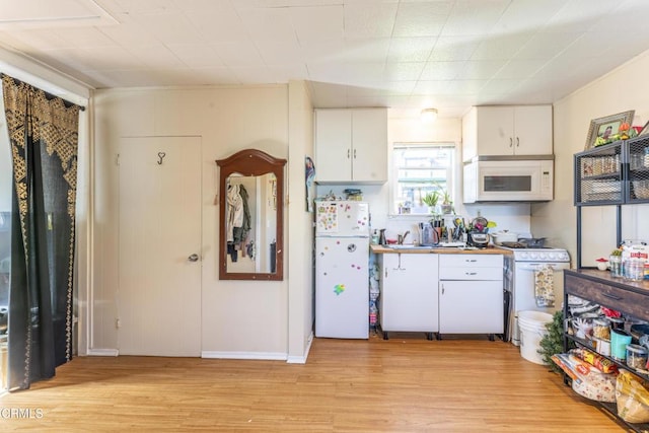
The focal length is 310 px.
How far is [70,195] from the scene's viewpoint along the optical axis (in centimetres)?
259

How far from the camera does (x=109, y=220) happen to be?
9.19ft

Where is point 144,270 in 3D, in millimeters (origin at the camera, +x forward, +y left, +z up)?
(2789, 1639, -490)

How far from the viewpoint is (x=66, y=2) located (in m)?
1.69

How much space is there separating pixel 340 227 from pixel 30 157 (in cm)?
255

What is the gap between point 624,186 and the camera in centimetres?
201

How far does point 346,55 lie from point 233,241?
5.82 ft

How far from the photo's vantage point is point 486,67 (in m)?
2.44

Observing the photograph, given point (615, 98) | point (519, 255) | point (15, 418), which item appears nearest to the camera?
point (15, 418)

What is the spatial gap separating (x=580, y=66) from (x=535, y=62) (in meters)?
0.40

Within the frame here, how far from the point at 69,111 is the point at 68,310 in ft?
5.55

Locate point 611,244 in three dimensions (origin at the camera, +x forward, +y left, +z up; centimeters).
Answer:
(251, -235, -23)

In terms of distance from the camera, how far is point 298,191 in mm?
2701

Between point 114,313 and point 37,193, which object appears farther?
point 114,313

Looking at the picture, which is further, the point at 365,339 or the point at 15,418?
the point at 365,339

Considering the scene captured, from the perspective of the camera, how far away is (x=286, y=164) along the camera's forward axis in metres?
2.71

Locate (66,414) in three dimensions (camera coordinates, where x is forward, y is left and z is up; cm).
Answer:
(200, 168, -129)

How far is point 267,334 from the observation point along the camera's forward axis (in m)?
2.74

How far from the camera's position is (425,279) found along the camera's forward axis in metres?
3.13

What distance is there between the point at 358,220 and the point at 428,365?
4.75 feet

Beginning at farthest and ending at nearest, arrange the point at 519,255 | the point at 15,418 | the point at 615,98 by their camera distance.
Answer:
the point at 519,255 → the point at 615,98 → the point at 15,418

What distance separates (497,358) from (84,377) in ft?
11.4
